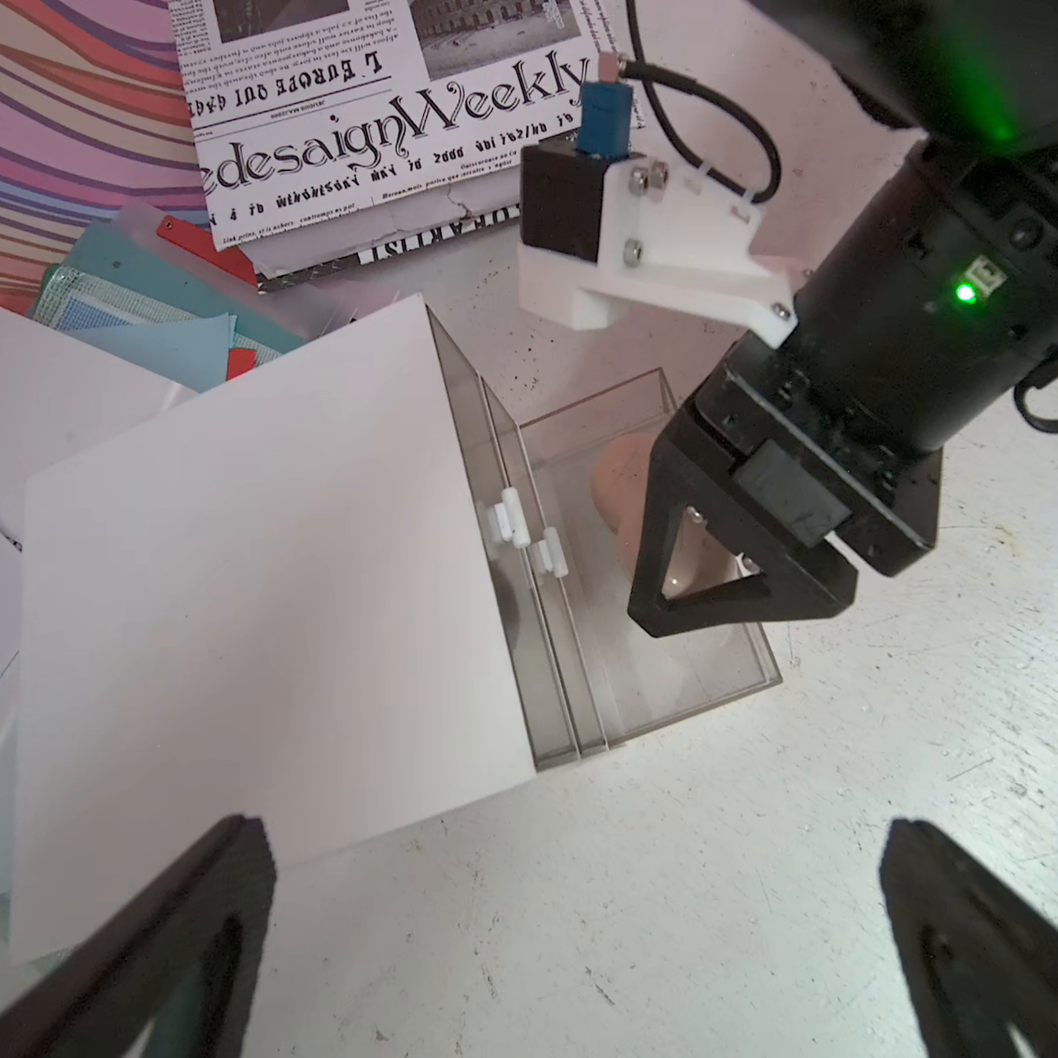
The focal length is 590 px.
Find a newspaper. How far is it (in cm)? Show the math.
Position in the image: (356, 104)
Opposite edges: (192, 125), (609, 47)
Apparent size = sqrt((609 - 192)^2 + (125 - 47)^2) = 424 px
Real size ≈ 24.6 cm
Distance = focal length * real size / apparent size = 590 * 24.6 / 424 = 34.2 cm
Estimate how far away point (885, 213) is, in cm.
14.3
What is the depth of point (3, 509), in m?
0.30
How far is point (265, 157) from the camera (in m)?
0.34
